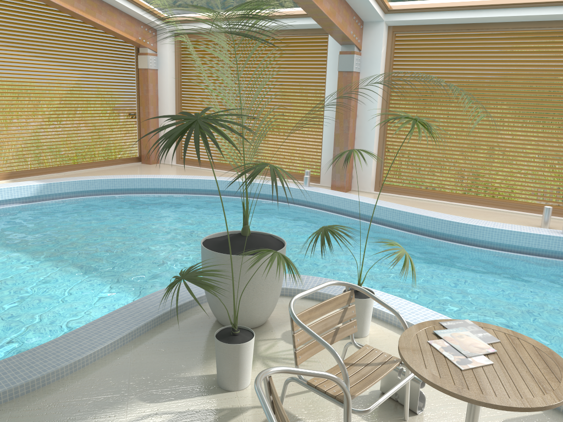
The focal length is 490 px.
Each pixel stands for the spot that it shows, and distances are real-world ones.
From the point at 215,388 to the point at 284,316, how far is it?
1105mm

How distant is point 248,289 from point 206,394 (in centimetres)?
84

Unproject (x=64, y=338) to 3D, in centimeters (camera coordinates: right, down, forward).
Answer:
(-150, 88, 336)

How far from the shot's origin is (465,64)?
27.4 ft

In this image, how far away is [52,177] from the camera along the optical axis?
376 inches

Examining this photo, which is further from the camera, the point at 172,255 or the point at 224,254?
the point at 172,255

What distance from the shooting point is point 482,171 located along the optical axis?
52.4 ft

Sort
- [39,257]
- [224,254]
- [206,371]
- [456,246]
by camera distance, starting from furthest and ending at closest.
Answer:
[456,246] > [39,257] > [224,254] > [206,371]

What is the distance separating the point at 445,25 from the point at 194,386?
7.45 m

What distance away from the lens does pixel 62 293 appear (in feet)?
16.0

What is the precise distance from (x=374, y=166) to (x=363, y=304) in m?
5.91

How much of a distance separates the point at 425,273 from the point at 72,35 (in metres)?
8.66

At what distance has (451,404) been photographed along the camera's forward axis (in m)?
2.93

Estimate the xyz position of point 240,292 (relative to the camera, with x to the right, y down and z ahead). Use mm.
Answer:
(-297, 592, 3536)

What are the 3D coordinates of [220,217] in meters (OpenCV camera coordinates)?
(-1.00, 0.11, 8.02)

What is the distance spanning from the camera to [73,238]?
6.63 metres

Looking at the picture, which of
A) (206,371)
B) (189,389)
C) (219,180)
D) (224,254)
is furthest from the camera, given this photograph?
(219,180)

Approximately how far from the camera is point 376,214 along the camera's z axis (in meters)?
7.91

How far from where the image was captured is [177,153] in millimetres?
11744

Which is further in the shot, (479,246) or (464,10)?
(464,10)

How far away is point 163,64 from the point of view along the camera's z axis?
36.6 ft

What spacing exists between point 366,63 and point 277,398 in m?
7.88

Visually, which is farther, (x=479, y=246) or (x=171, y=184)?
(x=171, y=184)
